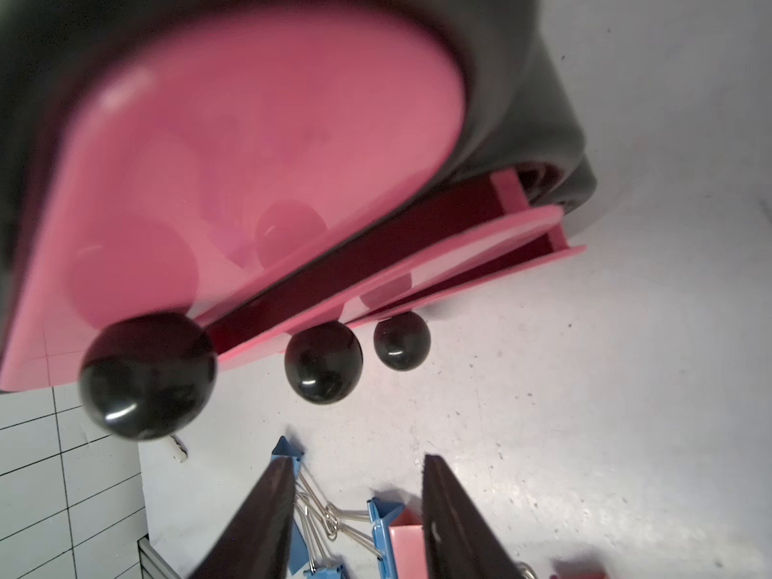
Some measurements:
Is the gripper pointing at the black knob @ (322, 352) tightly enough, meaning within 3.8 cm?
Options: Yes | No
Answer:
Yes
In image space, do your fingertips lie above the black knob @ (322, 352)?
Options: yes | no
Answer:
no
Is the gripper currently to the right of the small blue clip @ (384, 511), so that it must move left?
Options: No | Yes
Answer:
No
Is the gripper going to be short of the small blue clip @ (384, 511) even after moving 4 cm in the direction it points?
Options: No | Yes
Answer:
Yes
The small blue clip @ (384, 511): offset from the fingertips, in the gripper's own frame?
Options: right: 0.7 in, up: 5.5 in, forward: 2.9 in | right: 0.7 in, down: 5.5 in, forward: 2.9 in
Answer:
right: 0.7 in, down: 5.5 in, forward: 2.9 in
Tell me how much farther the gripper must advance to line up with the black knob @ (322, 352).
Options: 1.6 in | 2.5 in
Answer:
1.6 in
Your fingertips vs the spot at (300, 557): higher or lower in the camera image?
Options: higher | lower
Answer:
higher
